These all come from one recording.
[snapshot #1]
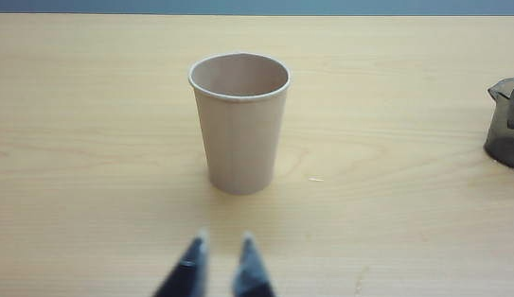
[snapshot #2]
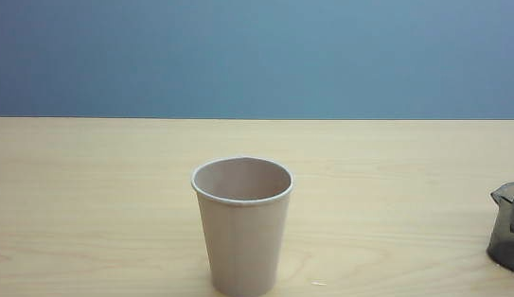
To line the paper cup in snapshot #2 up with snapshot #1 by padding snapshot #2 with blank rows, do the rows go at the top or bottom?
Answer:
bottom
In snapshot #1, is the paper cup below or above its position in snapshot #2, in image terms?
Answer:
above
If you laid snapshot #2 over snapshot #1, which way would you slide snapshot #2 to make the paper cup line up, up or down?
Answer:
up
